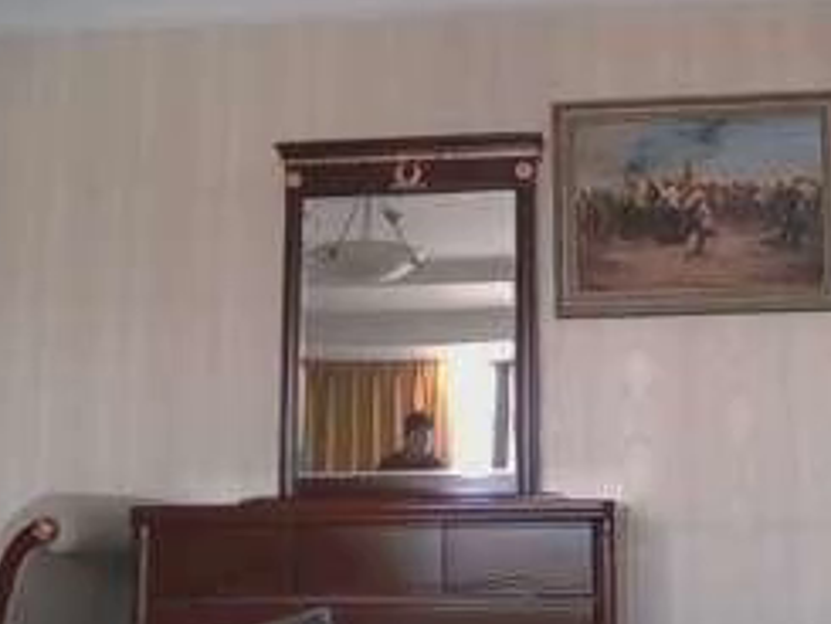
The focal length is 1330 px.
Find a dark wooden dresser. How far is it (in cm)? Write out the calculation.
Pixel: (449, 591)
Edge pixels: (139, 587), (614, 596)
Span in pixels = √((614 - 139)² + (596 - 587)²) = 475 px
True span ≈ 109.3 cm
Depth = focal length × true span / span in pixels = 1330 × 109.3 / 475 = 306.0 cm
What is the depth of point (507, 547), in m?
3.00
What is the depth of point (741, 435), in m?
3.43
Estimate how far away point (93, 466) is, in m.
3.56
